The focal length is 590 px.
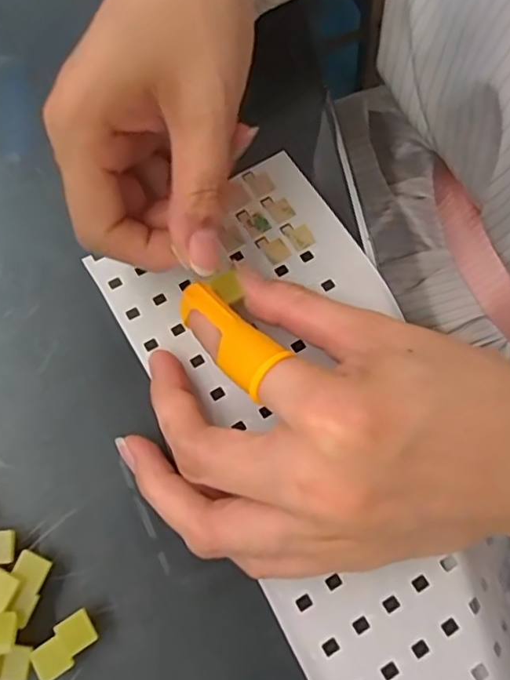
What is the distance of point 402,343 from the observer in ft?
0.626

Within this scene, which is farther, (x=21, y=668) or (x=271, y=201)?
(x=271, y=201)

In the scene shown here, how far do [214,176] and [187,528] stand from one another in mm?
111

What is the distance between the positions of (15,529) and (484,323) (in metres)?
0.262

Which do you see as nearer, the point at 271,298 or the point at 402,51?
the point at 271,298

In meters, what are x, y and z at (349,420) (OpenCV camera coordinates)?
(0.025, 0.021, 0.164)

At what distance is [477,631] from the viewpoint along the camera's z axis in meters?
0.203

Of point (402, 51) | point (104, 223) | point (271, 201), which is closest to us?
point (104, 223)

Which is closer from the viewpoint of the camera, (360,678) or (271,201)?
(360,678)

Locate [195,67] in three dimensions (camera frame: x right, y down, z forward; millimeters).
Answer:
(-19, -85, 176)

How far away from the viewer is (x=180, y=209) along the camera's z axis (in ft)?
0.624

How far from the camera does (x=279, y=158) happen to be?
253 millimetres

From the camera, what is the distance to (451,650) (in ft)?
0.657

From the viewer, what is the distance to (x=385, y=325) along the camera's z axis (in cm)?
19.9

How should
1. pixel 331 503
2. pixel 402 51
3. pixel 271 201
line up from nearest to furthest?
pixel 331 503 → pixel 271 201 → pixel 402 51

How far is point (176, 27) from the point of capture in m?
0.173

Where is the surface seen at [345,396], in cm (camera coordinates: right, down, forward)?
(2.4, 1.5, 16.9)

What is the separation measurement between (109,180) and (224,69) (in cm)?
5.1

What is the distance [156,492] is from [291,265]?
103mm

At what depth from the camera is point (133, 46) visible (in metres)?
0.172

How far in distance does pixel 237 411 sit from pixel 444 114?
156 millimetres

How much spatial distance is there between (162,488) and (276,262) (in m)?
0.100

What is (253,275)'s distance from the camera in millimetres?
213
